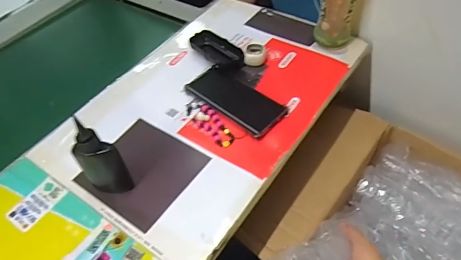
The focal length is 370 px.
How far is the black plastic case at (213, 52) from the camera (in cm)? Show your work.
Edges: (193, 35), (242, 66)
Actual size across the view ≈ 10.5 cm
Size in pixels = √((242 − 193)² + (66 − 35)²) = 58 px
Depth = focal length × actual size / size in pixels = 370 × 10.5 / 58 = 67.0 cm
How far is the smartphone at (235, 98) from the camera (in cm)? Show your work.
Edges: (201, 74), (274, 125)
Actual size across the view ≈ 14.6 cm
Size in pixels = √((274 − 201)² + (125 − 74)²) = 89 px
Depth = focal length × actual size / size in pixels = 370 × 14.6 / 89 = 60.7 cm
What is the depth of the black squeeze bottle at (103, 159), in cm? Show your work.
Edges: (74, 115), (118, 193)
Actual size across the view ≈ 11.3 cm
Size in pixels = √((118 − 74)² + (193 − 115)²) = 90 px
Depth = focal length × actual size / size in pixels = 370 × 11.3 / 90 = 46.5 cm
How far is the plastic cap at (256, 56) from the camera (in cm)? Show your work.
Edges: (243, 54), (266, 54)
Actual size across the view ≈ 4.1 cm
Size in pixels = 266 − 243 = 23 px
Depth = focal length × actual size / size in pixels = 370 × 4.1 / 23 = 66.0 cm
